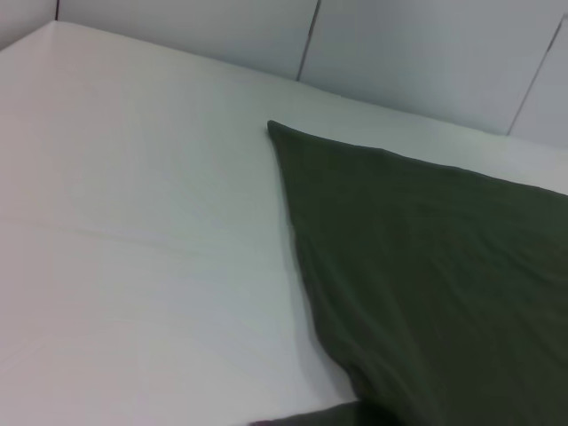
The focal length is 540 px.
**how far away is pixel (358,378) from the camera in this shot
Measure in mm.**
284

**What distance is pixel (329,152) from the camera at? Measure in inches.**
23.9

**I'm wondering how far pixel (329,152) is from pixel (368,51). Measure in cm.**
35.1

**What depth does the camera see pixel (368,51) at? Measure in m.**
0.883

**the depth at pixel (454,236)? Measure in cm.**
49.0

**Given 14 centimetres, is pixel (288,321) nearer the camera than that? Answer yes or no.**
no

